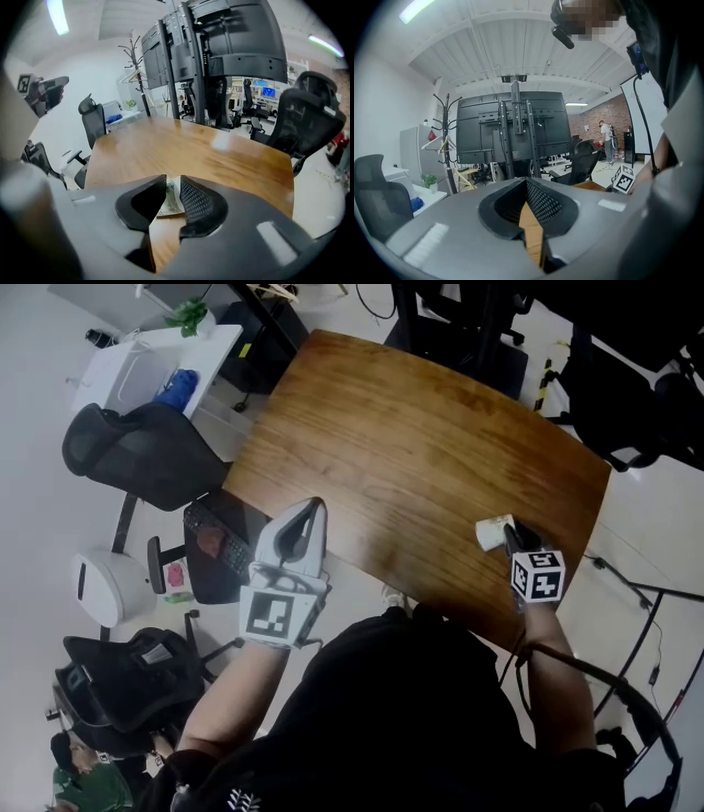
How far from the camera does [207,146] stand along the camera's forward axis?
0.282m

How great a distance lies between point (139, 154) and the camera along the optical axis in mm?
303

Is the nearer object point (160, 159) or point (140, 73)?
point (160, 159)

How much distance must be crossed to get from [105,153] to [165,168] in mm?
340

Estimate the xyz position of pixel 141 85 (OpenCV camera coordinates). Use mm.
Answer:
(-406, -634, 867)

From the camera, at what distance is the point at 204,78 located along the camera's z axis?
418 millimetres

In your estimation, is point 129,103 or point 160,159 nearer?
point 160,159

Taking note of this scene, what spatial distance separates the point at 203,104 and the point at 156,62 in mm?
646

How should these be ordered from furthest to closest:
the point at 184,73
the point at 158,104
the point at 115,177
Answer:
the point at 158,104, the point at 184,73, the point at 115,177

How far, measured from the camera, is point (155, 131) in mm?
461

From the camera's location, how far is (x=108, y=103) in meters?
0.832

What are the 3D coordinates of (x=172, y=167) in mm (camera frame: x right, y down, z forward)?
(-7, 85, 231)

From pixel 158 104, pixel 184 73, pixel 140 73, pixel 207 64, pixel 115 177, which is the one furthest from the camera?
pixel 158 104

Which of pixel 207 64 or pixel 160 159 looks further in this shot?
pixel 207 64

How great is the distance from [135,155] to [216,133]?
0.355m

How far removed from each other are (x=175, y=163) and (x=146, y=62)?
1.058m

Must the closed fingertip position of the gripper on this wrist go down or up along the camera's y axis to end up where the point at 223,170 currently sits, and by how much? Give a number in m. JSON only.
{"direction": "down", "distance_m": 0.033}

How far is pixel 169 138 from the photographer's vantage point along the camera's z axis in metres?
0.367

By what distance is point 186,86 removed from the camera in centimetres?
174.7

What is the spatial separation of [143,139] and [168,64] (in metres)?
0.481

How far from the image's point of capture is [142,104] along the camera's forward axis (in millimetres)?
1432

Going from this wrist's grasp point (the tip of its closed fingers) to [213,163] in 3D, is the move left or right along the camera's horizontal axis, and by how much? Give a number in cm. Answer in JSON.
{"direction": "right", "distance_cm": 11.6}

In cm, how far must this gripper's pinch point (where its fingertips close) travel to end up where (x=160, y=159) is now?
16.3

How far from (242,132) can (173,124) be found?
1804 millimetres

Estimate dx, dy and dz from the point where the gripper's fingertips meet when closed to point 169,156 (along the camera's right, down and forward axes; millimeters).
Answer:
(-12, 9, 165)

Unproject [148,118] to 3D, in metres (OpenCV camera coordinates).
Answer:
(-0.241, -0.177, 0.727)

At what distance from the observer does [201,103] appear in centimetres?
41.8
